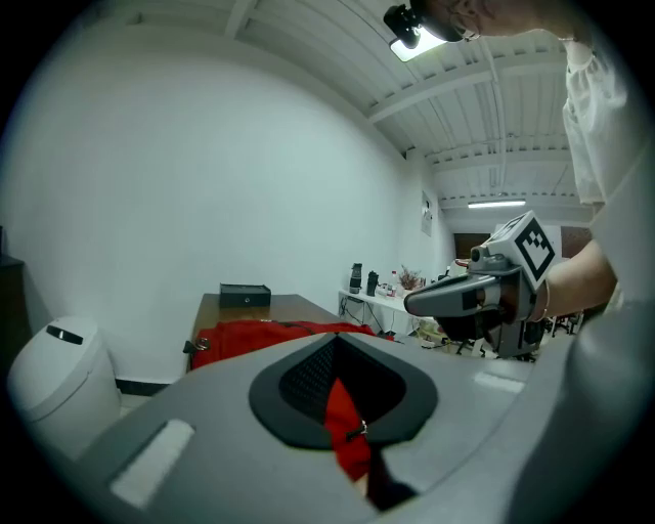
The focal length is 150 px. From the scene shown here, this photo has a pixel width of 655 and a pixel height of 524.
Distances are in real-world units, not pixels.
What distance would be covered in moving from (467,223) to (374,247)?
375.3 cm

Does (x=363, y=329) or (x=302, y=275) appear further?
(x=302, y=275)

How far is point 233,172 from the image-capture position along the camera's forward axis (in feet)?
2.300

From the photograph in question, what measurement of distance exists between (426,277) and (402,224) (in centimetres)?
84.4

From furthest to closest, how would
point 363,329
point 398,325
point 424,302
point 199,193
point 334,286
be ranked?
point 398,325, point 334,286, point 199,193, point 363,329, point 424,302

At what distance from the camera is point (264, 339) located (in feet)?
0.719

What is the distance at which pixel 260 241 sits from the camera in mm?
842

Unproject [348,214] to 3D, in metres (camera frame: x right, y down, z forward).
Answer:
(0.165, -0.389, 1.258)

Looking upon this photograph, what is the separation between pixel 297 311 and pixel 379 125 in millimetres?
2251

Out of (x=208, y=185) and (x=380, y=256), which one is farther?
(x=380, y=256)

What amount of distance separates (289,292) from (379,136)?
1964mm

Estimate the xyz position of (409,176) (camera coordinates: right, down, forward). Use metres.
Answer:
(1.123, -1.170, 1.845)

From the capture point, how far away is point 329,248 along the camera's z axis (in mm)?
1160

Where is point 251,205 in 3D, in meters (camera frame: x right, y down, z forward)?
(-0.435, -0.312, 0.787)

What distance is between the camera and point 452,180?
7.572ft

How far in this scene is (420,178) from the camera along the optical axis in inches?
69.35

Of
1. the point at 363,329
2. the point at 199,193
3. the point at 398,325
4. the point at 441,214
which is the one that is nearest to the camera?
the point at 363,329

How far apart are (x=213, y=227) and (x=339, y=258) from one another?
889 millimetres

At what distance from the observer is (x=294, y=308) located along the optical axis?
74.1 centimetres

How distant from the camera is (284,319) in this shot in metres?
0.590

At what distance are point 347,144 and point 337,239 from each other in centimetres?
88.9

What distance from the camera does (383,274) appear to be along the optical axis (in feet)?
5.432

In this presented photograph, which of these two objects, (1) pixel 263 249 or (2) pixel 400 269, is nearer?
(1) pixel 263 249
